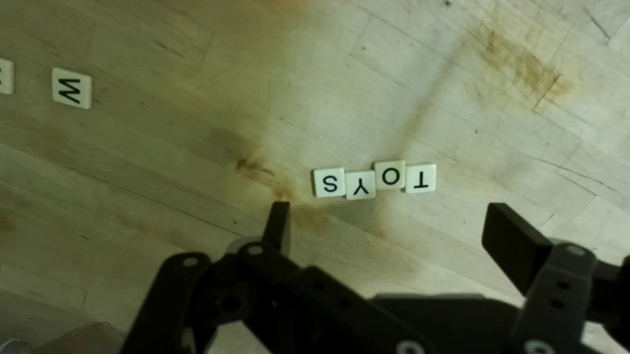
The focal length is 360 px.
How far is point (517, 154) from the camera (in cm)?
22.0
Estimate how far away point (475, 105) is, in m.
0.208
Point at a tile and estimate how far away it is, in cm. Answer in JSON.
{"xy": [71, 82], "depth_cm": 19.6}
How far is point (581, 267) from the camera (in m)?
0.105
